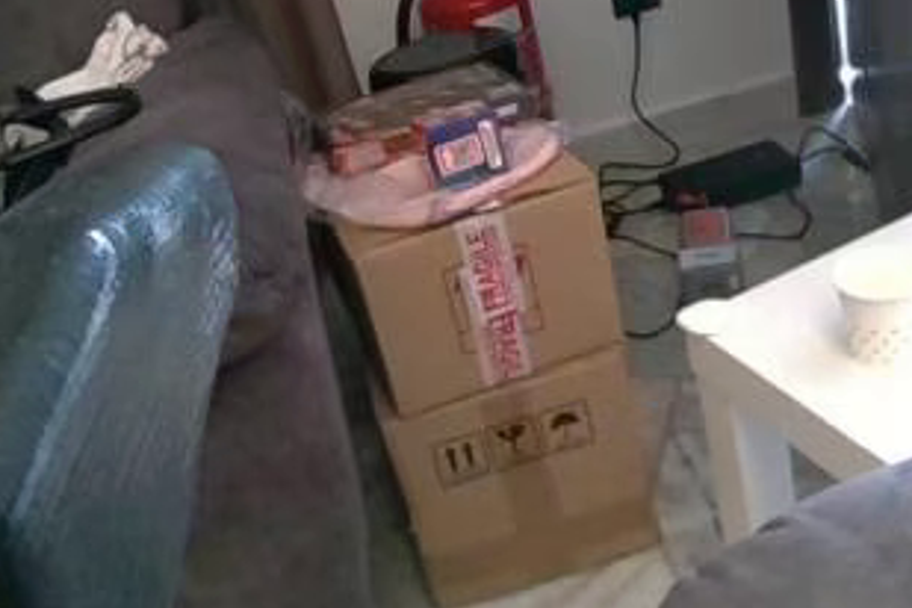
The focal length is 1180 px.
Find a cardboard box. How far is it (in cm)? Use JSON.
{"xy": [523, 479], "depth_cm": 114.0}
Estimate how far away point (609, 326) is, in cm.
110.9
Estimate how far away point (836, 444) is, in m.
0.809
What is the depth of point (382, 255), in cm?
103.5
